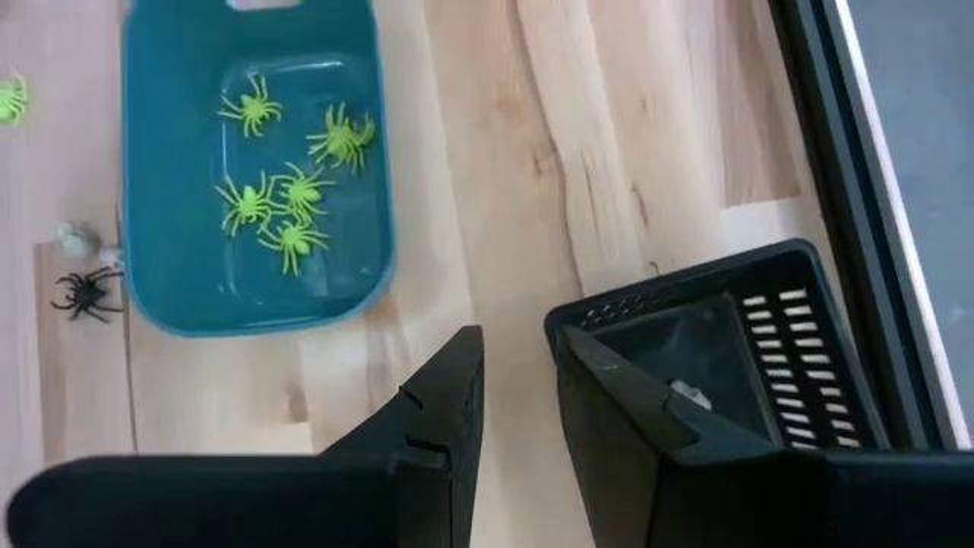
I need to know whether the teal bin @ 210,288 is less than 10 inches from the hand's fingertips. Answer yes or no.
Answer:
yes
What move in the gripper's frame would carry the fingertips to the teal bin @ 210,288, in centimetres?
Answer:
In the end effector's own frame, reaching the teal bin @ 210,288 takes a move of 13.7 centimetres to the left, 3.2 centimetres down and 11.5 centimetres forward.
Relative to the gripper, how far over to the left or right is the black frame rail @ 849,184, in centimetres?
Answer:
16.4 centimetres to the right, roughly.
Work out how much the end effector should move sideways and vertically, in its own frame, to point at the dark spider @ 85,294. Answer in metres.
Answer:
Move 0.211 metres to the left and 0.043 metres down.
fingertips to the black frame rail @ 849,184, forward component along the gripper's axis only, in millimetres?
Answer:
It's 138 millimetres.
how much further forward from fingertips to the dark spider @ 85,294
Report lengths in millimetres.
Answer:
130 millimetres.
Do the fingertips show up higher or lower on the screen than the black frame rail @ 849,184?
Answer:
The fingertips are lower in the photo.
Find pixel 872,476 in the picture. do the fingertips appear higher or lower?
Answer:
The fingertips are higher in the picture.
